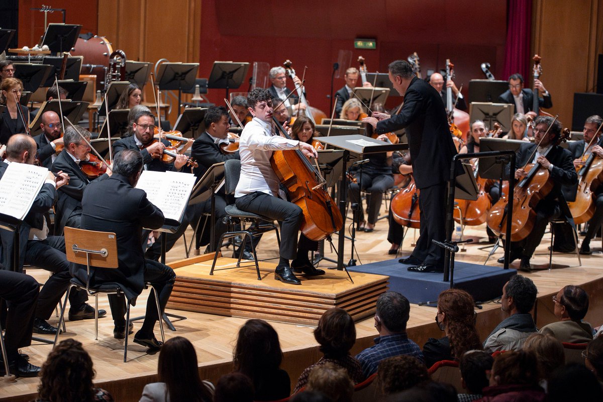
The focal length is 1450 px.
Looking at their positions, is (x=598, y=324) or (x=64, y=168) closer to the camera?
(x=64, y=168)

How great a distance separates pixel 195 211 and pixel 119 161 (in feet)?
12.9

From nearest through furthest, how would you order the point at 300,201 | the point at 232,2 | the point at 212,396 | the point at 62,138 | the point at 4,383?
1. the point at 212,396
2. the point at 4,383
3. the point at 300,201
4. the point at 62,138
5. the point at 232,2

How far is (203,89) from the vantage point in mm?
19750

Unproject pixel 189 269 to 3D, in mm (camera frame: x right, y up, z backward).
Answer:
(-745, -457, -9632)

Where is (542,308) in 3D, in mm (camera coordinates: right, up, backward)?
(1689, -750, -10111)

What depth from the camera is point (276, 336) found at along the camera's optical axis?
5.62 meters

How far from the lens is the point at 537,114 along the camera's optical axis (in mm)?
17184

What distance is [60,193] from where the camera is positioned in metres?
9.13

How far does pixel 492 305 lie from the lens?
32.2 feet

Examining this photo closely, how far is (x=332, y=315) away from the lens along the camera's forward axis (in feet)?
19.4

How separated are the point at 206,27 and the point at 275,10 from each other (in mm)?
1181

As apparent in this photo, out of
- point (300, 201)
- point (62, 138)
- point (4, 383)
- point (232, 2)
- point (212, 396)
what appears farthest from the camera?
point (232, 2)

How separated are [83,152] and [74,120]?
11.2ft

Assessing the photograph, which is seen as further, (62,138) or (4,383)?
(62,138)

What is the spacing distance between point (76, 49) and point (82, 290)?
10696 mm

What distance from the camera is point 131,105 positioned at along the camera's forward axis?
13607 mm

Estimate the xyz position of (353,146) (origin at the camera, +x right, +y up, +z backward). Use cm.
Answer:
(31, 33, -881)

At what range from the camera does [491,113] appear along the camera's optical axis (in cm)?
1606

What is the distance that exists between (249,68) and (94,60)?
4517 millimetres

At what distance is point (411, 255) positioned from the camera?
10.4 metres

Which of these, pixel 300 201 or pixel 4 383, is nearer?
pixel 4 383

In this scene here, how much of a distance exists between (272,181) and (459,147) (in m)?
5.09
